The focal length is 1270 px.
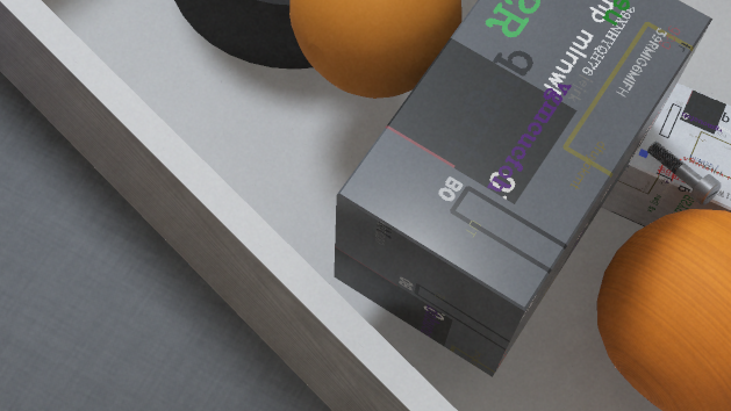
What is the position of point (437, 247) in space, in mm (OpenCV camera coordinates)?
(23, 14, 405)

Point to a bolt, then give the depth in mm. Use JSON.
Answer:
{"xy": [687, 174], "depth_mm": 498}

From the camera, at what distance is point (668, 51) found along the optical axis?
435 mm

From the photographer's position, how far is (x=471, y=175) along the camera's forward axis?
415mm

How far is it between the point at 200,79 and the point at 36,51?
88mm

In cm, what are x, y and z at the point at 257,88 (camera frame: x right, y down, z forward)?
(-4.7, -5.1, 55.8)

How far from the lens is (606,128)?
42.3 centimetres

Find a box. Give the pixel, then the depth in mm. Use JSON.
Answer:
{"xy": [510, 146], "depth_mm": 419}

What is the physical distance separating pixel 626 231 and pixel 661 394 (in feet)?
0.320

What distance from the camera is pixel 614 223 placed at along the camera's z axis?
1.777ft

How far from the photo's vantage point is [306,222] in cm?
53.0

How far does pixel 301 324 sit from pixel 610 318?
114 millimetres

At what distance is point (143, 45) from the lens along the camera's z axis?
56.3 cm

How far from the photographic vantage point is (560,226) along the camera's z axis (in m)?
0.409

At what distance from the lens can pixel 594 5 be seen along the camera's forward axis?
0.441m
